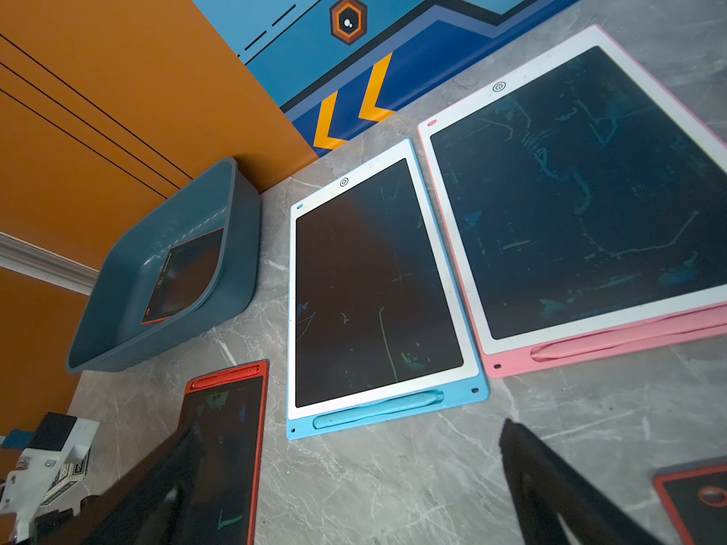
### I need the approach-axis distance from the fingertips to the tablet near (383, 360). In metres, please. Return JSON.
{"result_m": 0.150}

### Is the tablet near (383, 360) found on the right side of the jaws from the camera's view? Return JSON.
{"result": true}

